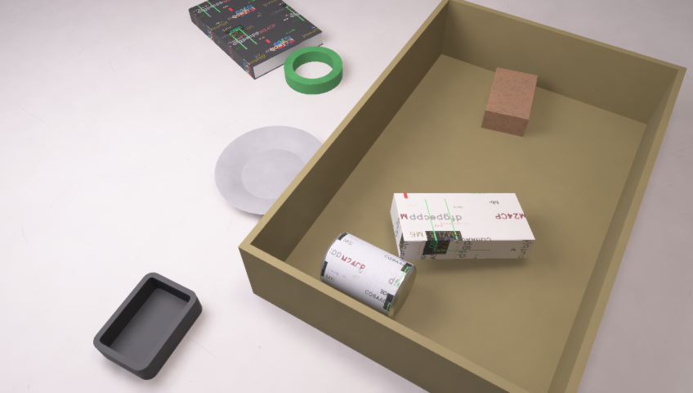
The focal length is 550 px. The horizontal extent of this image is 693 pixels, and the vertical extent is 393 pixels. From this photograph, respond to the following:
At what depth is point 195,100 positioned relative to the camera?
0.995m

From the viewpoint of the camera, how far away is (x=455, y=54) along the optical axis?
3.404 ft

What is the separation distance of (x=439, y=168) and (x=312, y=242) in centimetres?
24.1

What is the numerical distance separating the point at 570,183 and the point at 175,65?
741mm

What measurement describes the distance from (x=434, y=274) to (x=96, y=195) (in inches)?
21.18

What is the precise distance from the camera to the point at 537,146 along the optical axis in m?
0.907

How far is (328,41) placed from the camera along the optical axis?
42.90 inches

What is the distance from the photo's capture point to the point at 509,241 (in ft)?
2.379

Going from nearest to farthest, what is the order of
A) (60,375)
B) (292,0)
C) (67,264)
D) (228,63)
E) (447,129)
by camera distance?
(60,375) < (67,264) < (447,129) < (228,63) < (292,0)

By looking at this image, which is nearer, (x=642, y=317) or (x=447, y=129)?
(x=642, y=317)

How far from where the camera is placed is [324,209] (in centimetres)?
83.7

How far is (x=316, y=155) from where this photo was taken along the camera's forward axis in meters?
0.749

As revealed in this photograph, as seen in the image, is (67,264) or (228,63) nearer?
(67,264)

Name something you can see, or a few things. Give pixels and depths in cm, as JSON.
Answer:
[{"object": "tray", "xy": [149, 325], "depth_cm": 72.9}, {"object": "box", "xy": [510, 101], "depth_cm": 91.1}, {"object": "plate", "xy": [262, 165], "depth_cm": 89.2}]

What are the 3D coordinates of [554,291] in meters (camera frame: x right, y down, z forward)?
(0.282, 0.128, 0.748)

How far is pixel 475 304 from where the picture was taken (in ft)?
2.422

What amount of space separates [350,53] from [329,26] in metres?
0.096

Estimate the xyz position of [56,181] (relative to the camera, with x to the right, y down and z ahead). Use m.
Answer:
(-0.466, -0.024, 0.887)
